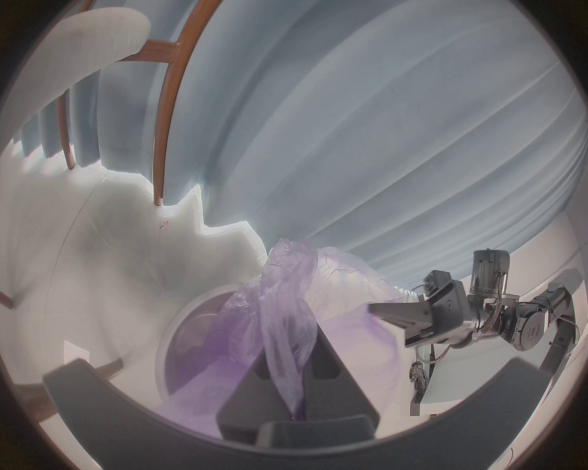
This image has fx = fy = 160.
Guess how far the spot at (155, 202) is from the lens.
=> 35 cm.
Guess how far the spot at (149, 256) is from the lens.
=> 30 cm.
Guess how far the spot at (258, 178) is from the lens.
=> 33 cm.
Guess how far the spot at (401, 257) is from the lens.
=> 69 cm.
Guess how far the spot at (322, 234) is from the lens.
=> 53 cm.
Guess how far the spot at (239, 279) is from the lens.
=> 45 cm.
